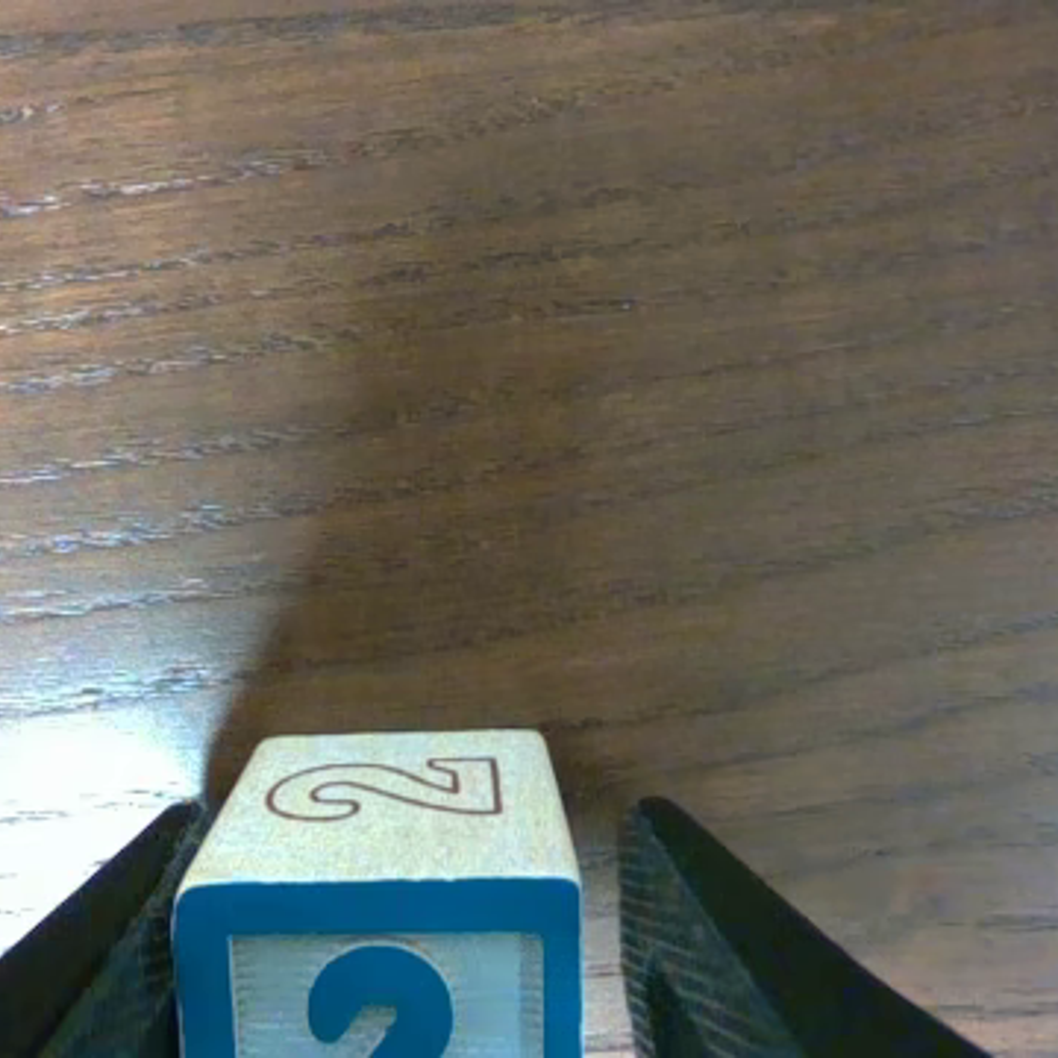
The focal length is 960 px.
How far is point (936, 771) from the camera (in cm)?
9.6
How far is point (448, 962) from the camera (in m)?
0.07
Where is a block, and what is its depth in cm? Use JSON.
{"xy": [377, 909], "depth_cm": 6.6}
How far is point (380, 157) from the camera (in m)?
0.09
